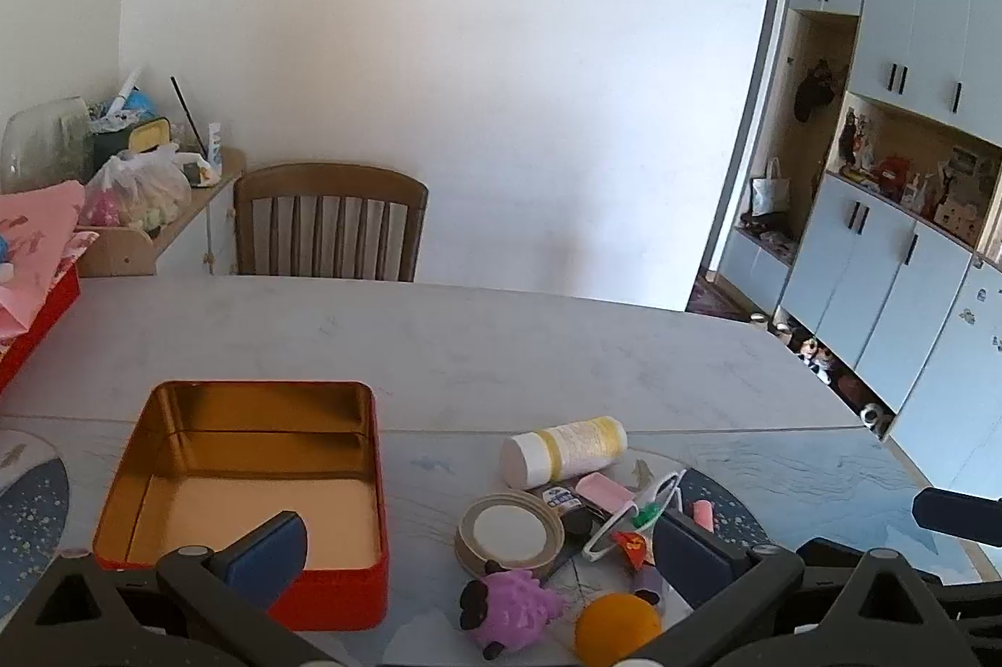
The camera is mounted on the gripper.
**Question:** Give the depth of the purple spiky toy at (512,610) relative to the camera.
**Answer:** 11.6 in, roughly.

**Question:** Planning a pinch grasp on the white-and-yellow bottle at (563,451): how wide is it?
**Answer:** About 1.7 in, judging by the image.

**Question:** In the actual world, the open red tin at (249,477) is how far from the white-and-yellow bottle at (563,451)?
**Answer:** Somewhere around 10.0 in.

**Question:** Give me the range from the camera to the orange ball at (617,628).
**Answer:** 11.3 in from the camera.

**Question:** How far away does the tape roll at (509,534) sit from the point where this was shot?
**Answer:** It's roughly 14.6 in from the lens.

